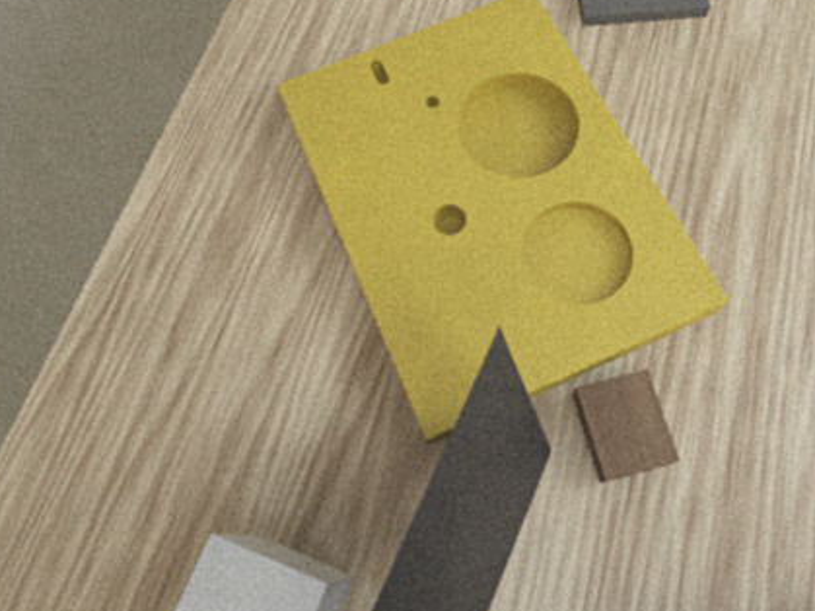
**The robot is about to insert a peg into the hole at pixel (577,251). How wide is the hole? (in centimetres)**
4 cm

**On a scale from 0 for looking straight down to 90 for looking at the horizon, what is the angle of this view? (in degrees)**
18°

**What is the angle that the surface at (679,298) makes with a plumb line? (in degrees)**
90°

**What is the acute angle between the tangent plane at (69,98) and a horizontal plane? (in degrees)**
90°

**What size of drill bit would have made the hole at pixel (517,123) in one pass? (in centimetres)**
5 cm

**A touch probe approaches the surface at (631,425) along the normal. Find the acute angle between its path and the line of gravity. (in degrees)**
0°

